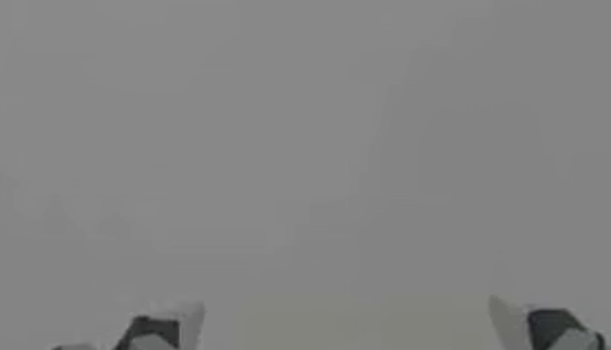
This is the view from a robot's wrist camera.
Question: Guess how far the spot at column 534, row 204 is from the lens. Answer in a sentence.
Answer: The spot at column 534, row 204 sits 15.7 inches from the camera.

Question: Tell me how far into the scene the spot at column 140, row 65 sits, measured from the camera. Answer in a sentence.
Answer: The distance from the camera to the spot at column 140, row 65 is 16.4 inches.

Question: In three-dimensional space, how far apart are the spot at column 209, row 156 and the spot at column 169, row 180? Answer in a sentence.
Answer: The distance from the spot at column 209, row 156 to the spot at column 169, row 180 is 1.1 inches.

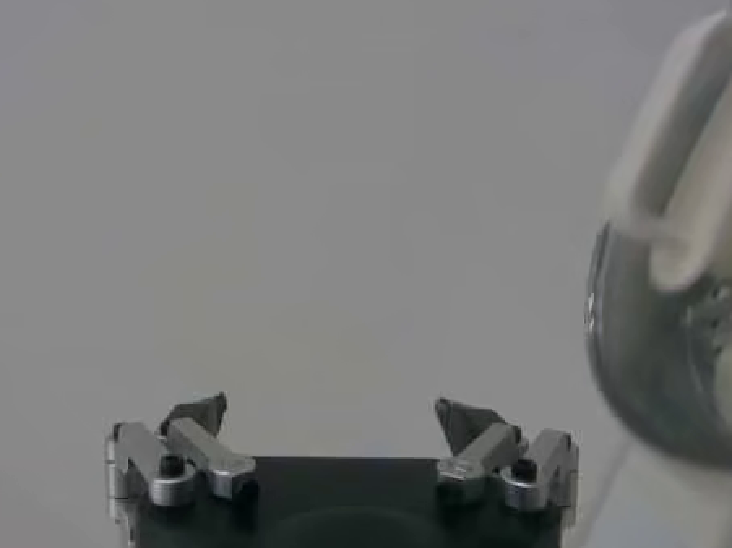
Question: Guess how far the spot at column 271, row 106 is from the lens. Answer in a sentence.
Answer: The spot at column 271, row 106 sits 22.8 inches from the camera.

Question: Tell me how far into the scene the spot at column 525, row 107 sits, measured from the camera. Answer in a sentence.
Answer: The distance from the camera to the spot at column 525, row 107 is 22.8 inches.

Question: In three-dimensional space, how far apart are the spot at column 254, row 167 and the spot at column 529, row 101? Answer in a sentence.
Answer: The distance from the spot at column 254, row 167 to the spot at column 529, row 101 is 11.9 inches.

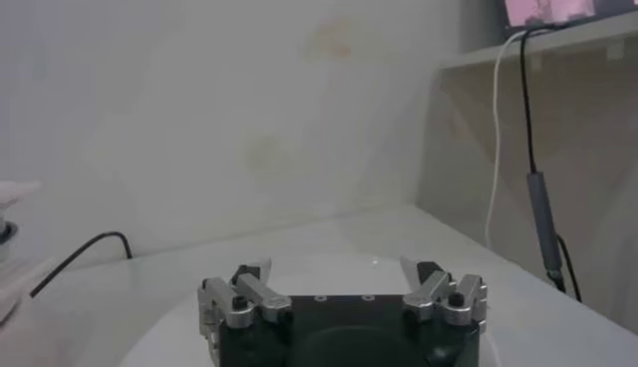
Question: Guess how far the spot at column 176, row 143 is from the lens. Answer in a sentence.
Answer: The spot at column 176, row 143 sits 21.5 inches from the camera.

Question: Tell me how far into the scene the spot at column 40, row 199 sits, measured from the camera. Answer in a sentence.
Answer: The distance from the camera to the spot at column 40, row 199 is 20.3 inches.

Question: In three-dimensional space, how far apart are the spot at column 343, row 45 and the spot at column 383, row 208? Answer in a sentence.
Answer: The distance from the spot at column 343, row 45 to the spot at column 383, row 208 is 12.3 inches.

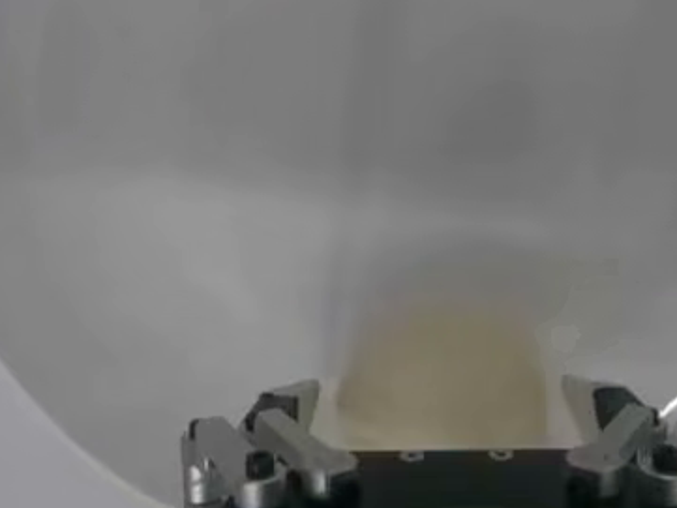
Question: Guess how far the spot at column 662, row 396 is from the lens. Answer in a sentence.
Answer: The spot at column 662, row 396 sits 9.5 inches from the camera.

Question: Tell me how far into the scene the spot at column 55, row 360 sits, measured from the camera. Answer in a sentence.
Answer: The distance from the camera to the spot at column 55, row 360 is 9.2 inches.

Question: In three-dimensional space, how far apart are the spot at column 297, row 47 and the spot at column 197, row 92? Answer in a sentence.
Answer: The distance from the spot at column 297, row 47 to the spot at column 197, row 92 is 1.5 inches.

